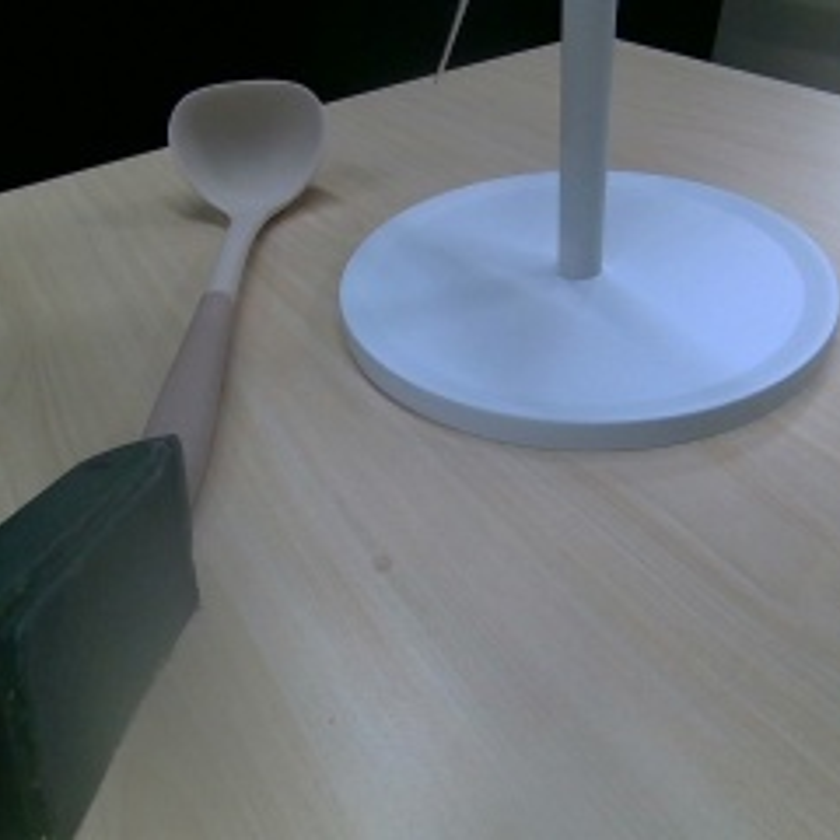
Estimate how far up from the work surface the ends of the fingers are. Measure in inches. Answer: 3.9
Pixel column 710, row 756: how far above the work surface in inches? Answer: 0.0
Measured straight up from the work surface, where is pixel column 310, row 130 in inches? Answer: 1.3
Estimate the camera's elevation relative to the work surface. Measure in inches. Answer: 7.0
